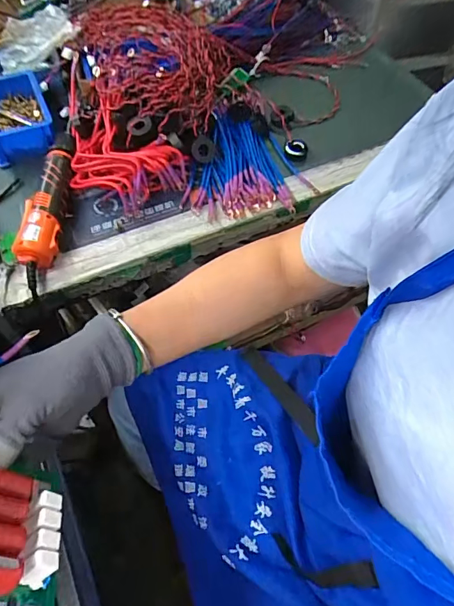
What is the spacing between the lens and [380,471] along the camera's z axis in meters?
0.29

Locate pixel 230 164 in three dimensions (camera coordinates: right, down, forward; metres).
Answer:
(0.005, -0.204, 0.654)

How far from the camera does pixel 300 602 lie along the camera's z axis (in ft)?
1.54

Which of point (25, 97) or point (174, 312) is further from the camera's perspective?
point (25, 97)

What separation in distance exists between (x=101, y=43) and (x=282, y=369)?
0.58 metres

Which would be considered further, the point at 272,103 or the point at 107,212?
the point at 272,103

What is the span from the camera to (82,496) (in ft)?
3.11

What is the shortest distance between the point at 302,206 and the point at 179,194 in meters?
0.18

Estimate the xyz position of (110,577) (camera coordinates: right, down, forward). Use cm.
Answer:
(-22.1, 52.1, 83.9)

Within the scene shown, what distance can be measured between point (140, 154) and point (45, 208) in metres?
0.14

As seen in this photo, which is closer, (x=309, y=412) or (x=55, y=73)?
(x=309, y=412)

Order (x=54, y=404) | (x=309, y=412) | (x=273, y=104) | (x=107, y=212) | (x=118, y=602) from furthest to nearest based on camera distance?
(x=118, y=602) > (x=273, y=104) > (x=107, y=212) > (x=309, y=412) > (x=54, y=404)

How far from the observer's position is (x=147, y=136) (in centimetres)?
61.7

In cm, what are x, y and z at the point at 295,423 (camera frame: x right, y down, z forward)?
(8.3, 14.7, 54.0)

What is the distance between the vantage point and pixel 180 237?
1.934ft

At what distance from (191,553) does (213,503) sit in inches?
4.11

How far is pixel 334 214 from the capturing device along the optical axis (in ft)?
1.11

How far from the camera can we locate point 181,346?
38.5cm

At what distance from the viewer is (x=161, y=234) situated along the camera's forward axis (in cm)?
58.9

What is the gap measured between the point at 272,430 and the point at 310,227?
29.3 centimetres

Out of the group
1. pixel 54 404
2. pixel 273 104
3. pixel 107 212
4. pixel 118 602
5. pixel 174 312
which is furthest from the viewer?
pixel 118 602

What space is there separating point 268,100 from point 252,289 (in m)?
0.43

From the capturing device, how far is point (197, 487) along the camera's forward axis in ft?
1.83
